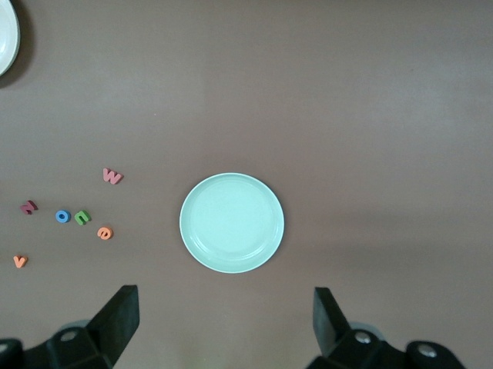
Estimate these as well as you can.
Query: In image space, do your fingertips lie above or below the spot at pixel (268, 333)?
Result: above
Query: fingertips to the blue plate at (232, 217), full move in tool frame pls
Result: left: 0.017 metres, then down: 0.050 metres, then forward: 0.417 metres
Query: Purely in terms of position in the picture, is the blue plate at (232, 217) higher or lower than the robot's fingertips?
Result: higher
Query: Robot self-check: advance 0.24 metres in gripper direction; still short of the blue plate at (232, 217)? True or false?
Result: true
